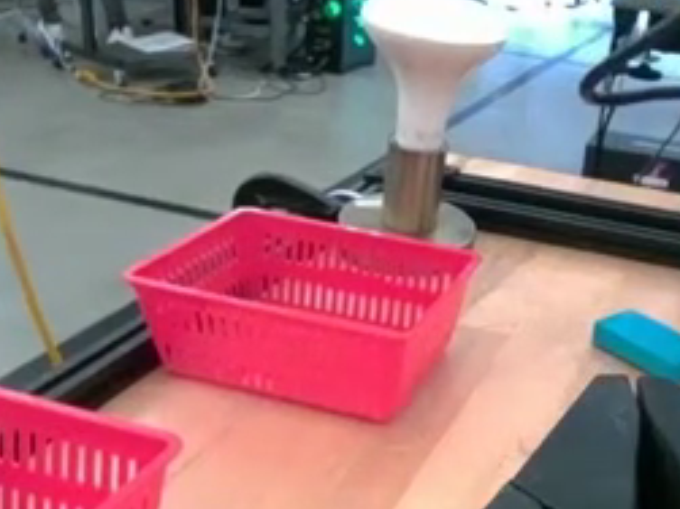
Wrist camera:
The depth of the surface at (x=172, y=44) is 421.0 centimeters.
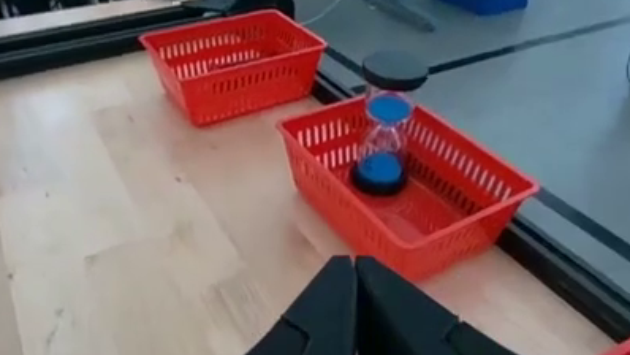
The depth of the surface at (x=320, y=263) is 33.9 centimeters.
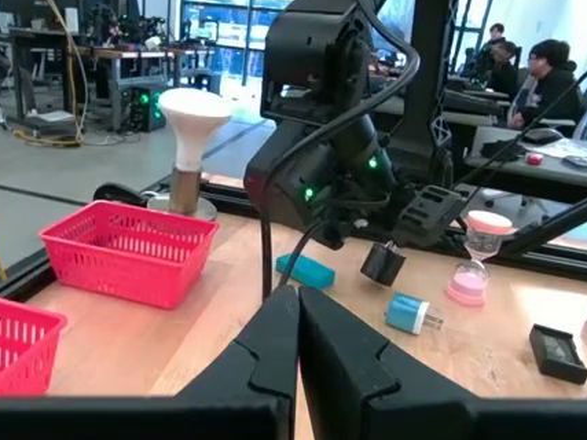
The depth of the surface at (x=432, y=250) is 64.0 centimeters.
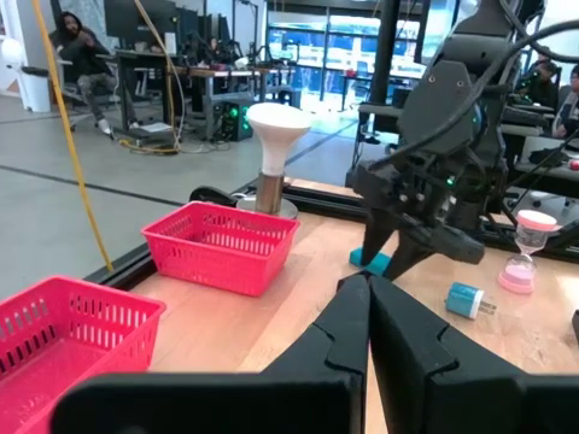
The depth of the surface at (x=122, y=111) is 400.5 centimeters.
